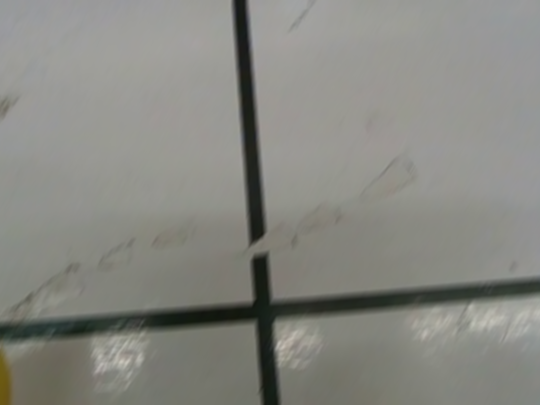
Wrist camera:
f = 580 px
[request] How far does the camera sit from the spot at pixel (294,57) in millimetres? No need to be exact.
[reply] 151
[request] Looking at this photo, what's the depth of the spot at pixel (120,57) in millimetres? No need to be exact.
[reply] 146
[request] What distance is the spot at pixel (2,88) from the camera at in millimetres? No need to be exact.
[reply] 141
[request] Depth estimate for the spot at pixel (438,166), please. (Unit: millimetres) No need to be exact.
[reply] 148
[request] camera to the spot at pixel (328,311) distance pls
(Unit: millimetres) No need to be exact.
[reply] 138
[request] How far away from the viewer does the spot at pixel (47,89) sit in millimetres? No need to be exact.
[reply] 142
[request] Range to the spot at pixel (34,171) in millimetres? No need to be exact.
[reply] 138
